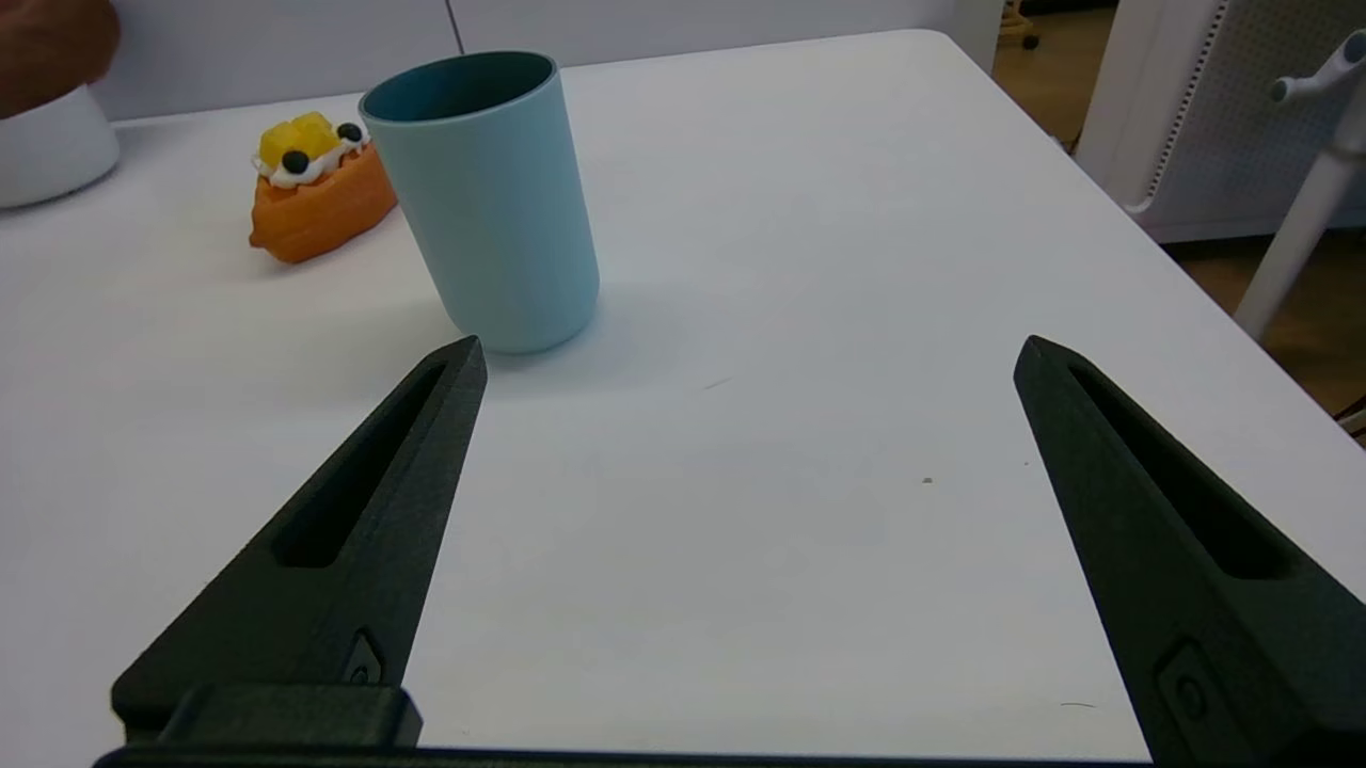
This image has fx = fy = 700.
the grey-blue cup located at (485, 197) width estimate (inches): 3.1
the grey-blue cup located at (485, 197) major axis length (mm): 141
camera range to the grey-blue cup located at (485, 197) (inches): 11.4
